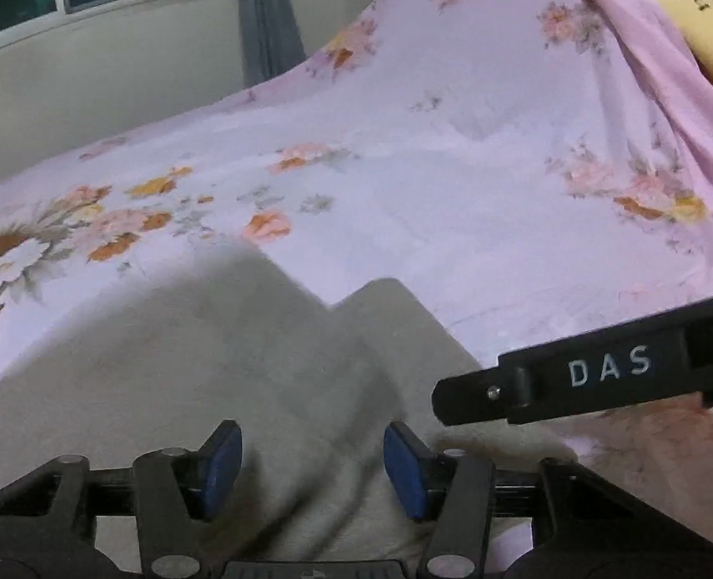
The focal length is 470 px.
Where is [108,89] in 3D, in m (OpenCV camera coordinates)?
(-0.955, -0.812, 1.545)

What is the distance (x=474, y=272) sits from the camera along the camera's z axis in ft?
1.241

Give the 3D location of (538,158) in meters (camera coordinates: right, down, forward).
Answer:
(0.246, -0.177, 0.580)

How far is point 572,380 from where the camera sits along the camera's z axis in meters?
0.116

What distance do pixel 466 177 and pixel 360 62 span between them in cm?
48.9

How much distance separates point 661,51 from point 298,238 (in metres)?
0.539

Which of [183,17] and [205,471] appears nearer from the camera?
[205,471]

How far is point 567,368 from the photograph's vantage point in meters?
0.117

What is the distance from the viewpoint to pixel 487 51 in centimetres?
65.5

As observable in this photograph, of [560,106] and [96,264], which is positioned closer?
[96,264]

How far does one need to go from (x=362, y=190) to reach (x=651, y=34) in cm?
46.0

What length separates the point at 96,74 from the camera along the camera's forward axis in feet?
4.905

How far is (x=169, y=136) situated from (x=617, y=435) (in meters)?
0.930

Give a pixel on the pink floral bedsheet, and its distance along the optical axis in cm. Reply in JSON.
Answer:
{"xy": [439, 168], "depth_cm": 56.9}

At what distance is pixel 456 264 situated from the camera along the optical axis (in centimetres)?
38.9

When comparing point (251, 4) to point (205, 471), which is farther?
point (251, 4)

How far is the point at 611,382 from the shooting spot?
104 mm

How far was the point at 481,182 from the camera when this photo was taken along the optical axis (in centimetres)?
53.0
